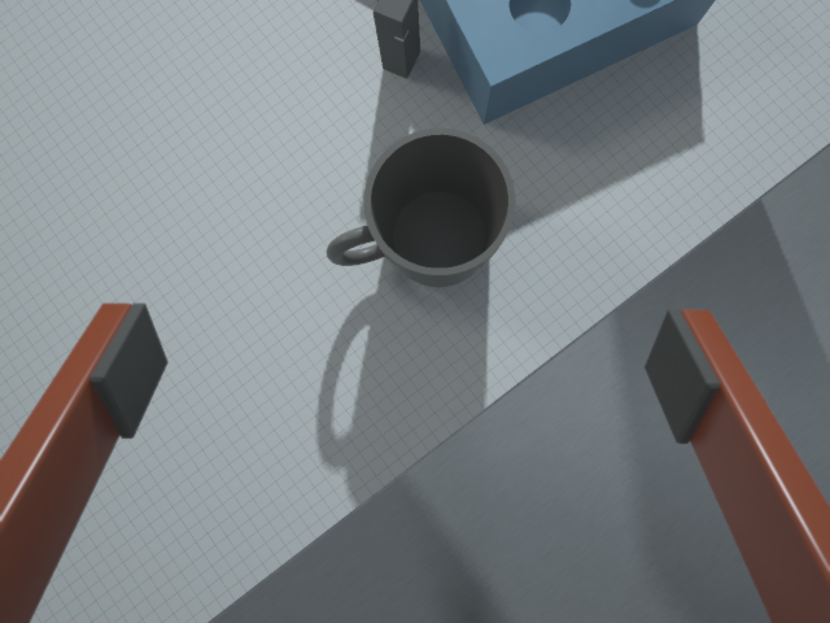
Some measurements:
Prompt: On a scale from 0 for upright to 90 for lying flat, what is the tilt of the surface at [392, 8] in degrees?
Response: 90

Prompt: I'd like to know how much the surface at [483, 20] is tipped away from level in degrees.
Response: 0

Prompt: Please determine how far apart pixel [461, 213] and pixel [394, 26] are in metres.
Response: 0.12

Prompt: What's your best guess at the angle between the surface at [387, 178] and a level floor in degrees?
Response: 87

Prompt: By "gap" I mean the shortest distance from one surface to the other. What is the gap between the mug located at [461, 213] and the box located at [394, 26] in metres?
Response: 0.08

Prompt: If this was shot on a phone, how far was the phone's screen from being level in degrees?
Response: 7

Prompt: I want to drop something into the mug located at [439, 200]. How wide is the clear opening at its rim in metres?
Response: 0.08

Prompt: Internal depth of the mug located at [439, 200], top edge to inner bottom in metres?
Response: 0.08

